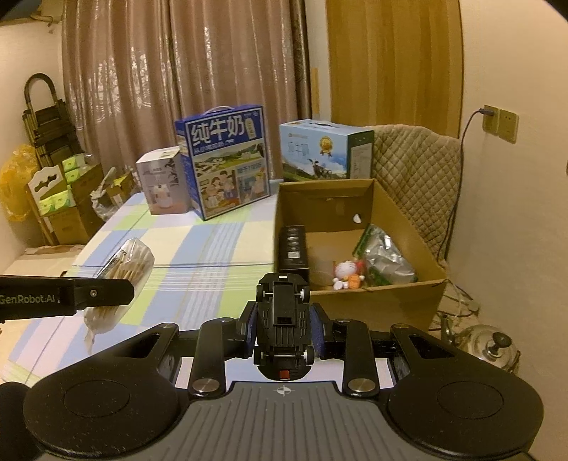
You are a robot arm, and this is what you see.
how far apart point x=429, y=212 and the open cardboard box near x=390, y=294
Use mm.
Answer:
757 millimeters
how far apart the black box near x=292, y=248 and the quilted chair near x=415, y=156
Use mm.
Answer:
646 millimeters
how far apart the black toy car near x=283, y=319 and the metal kettle near x=489, y=349
Use mm.
Answer:
606 millimeters
how far apart point x=315, y=323 and the silver-green foil packet near x=384, y=258
Use mm.
Answer:
344 millimeters
